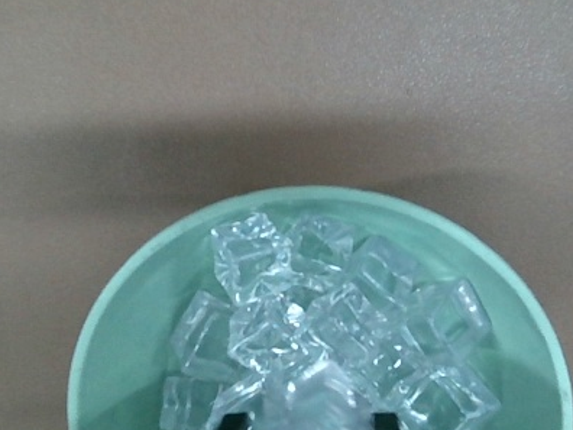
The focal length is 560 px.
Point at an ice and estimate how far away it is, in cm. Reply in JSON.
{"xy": [203, 330], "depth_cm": 17.4}
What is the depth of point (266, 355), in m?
0.173
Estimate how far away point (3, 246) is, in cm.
19.8
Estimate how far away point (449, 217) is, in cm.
19.1
